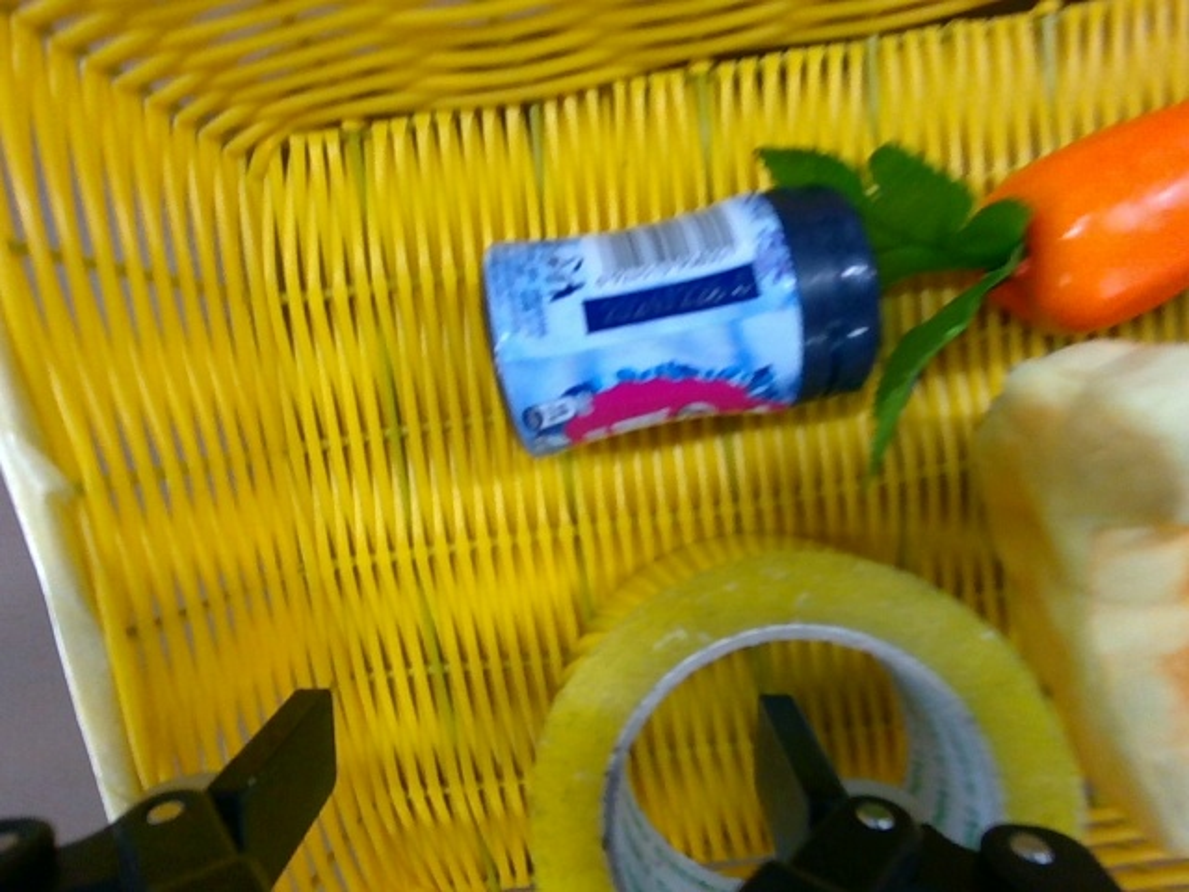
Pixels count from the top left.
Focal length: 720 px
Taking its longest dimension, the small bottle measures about 7.7 centimetres.
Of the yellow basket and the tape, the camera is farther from the yellow basket.
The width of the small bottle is 4.1 centimetres.
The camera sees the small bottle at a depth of 14.0 centimetres.
